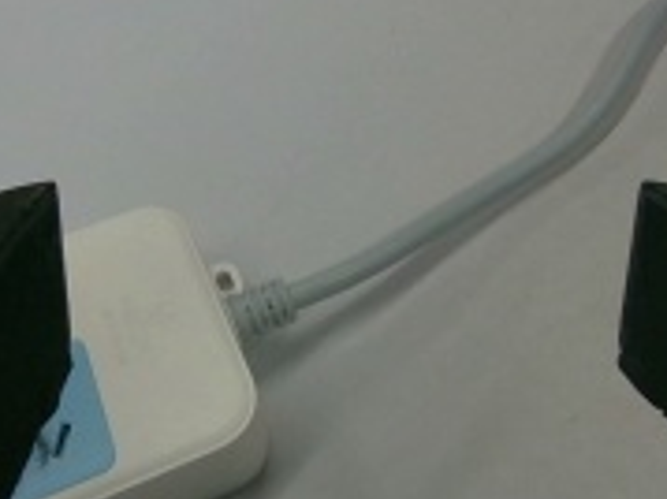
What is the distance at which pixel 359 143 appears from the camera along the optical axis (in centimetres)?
26.0

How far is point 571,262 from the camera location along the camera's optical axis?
23.3 centimetres

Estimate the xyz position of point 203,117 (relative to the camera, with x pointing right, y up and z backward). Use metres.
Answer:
(-0.044, 0.045, -0.268)

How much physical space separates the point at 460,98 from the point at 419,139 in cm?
2.3

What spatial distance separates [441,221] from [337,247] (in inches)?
1.24

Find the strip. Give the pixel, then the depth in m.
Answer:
(147, 381), 0.183 m

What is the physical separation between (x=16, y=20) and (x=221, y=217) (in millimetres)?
131

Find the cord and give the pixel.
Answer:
(616, 83)

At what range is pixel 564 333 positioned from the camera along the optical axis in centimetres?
22.0

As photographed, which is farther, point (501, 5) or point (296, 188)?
point (501, 5)

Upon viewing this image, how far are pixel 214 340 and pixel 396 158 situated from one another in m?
0.096

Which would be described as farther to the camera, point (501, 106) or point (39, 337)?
point (501, 106)

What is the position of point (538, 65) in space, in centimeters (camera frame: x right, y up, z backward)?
(7.0, 6.4, -27.7)

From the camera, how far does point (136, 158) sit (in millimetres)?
259

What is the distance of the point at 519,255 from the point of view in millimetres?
235

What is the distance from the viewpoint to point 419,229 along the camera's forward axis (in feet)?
0.781

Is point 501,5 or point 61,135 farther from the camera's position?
point 501,5

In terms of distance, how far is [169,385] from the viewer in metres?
0.183

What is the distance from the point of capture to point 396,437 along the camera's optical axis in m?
0.206
